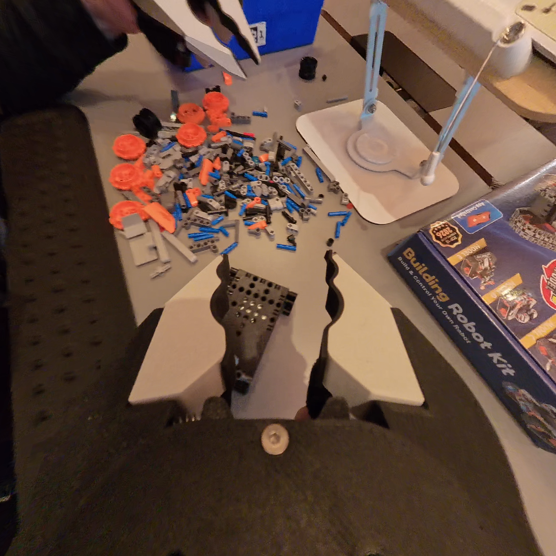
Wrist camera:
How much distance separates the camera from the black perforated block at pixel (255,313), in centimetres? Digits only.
22.7
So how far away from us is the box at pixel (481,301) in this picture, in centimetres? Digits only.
20.6
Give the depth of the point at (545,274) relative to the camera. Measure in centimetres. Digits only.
21.7
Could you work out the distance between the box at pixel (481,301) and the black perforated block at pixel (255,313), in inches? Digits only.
8.0
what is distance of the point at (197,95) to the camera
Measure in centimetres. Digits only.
37.9
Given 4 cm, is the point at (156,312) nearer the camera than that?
no
